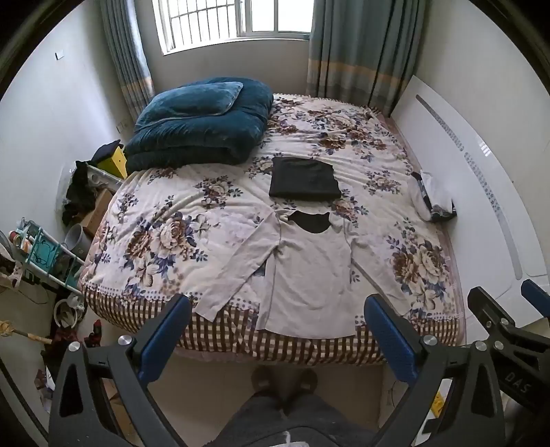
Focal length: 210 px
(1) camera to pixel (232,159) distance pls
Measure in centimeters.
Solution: 99.2 cm
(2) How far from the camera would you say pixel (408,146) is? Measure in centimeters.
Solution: 121.0 cm
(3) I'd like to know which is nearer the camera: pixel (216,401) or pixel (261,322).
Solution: pixel (261,322)
